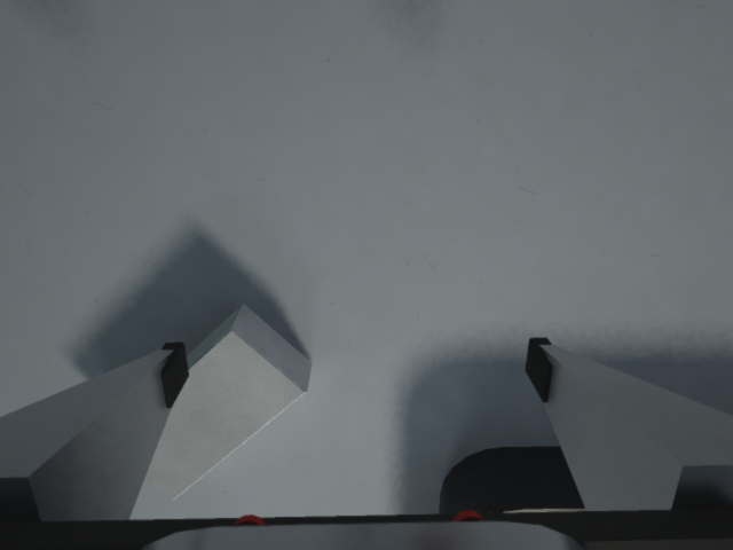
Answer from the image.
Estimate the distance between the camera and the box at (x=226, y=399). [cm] approx. 20.7 cm
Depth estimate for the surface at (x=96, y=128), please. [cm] approx. 18.7 cm
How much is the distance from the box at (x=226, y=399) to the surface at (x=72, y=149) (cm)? approx. 11.1 cm
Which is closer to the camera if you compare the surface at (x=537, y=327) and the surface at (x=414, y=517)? the surface at (x=414, y=517)
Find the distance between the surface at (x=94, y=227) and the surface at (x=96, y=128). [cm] approx. 3.8 cm
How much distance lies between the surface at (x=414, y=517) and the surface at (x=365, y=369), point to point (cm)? approx. 14.3 cm
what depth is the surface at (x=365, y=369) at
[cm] approx. 22.8 cm
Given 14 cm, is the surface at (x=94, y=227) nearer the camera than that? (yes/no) no
